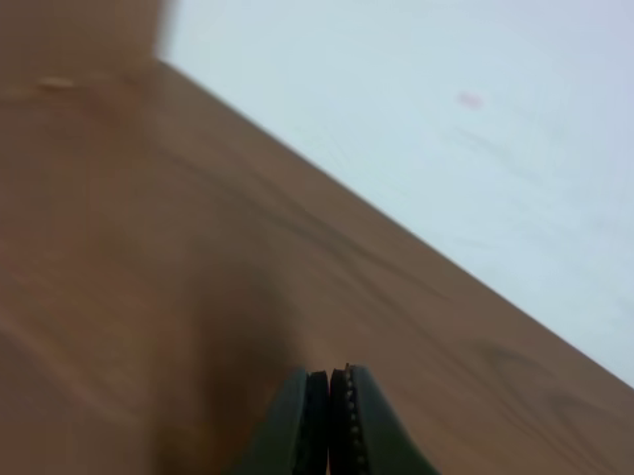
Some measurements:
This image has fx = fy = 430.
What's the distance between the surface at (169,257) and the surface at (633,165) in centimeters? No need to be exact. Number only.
42
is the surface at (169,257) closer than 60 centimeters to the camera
Yes
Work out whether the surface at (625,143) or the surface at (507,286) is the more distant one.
surface at (507,286)
